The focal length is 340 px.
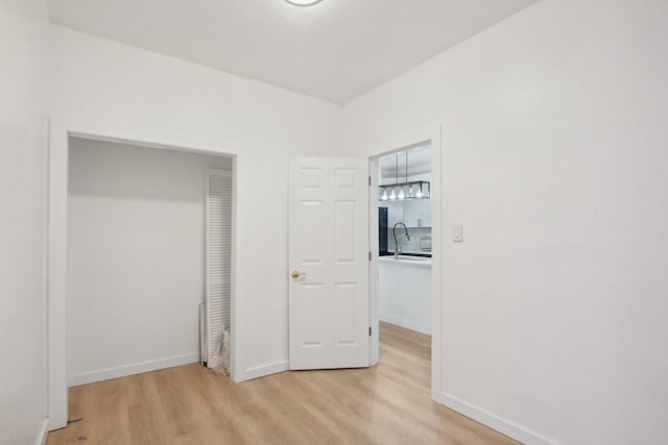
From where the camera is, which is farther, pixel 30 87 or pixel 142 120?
pixel 142 120

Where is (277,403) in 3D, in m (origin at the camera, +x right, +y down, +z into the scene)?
(-0.44, 1.42, 2.69)

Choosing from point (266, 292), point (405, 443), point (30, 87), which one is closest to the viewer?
point (30, 87)

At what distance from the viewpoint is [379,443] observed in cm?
218

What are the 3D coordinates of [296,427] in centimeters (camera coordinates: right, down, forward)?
(-25, 141, 236)

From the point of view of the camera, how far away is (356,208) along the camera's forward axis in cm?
346

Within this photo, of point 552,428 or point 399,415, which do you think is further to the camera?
point 399,415

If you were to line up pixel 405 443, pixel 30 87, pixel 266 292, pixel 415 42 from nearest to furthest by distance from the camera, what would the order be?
pixel 30 87 < pixel 405 443 < pixel 415 42 < pixel 266 292

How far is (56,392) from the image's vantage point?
2.32 m

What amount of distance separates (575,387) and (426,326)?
2642 millimetres

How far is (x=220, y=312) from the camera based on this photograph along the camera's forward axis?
3598 mm

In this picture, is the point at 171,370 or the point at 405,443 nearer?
the point at 405,443

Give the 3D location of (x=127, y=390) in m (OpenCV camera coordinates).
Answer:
(-1.74, 1.42, 2.92)

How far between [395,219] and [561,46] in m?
5.13

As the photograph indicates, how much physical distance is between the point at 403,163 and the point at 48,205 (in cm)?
556

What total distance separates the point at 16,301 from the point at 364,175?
8.98ft

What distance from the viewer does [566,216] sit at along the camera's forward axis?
6.63 ft

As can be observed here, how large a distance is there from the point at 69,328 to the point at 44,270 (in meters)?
1.02

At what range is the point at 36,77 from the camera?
1928 mm

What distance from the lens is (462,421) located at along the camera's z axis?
2434mm

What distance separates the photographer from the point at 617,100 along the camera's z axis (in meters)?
1.83

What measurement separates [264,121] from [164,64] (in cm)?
94

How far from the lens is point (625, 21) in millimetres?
1809
